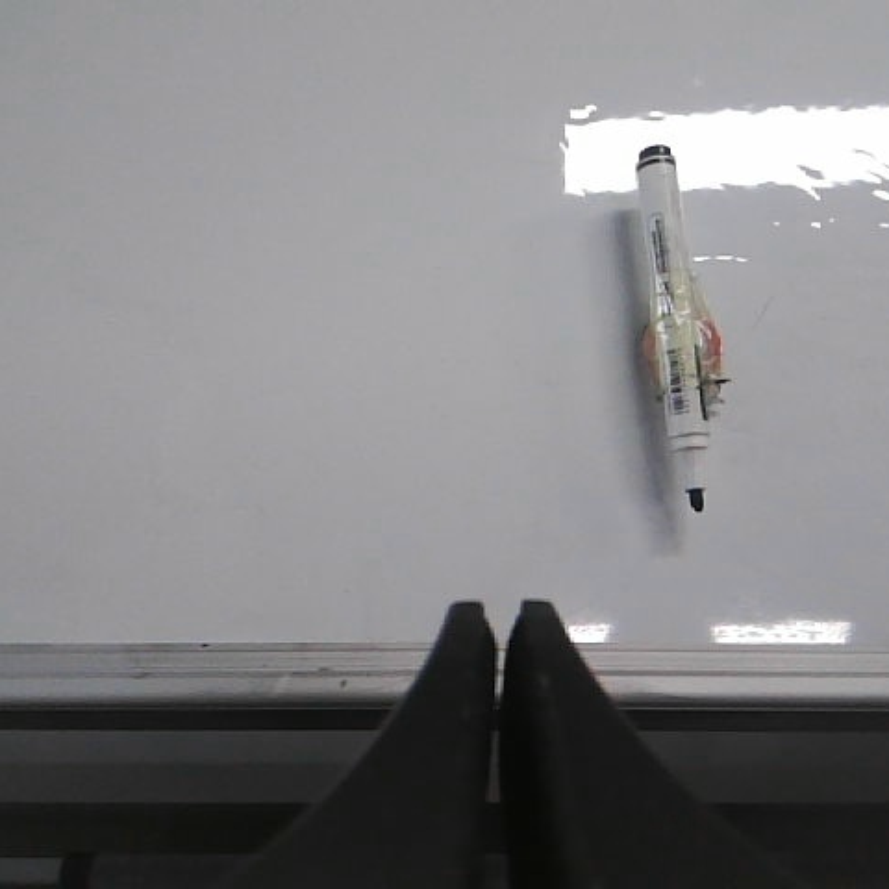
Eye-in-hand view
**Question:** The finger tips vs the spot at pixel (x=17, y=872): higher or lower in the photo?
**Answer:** higher

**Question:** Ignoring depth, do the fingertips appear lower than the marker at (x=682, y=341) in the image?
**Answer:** yes

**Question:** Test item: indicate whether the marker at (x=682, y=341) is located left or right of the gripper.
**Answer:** right

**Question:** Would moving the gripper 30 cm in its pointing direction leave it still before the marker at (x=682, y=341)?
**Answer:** no

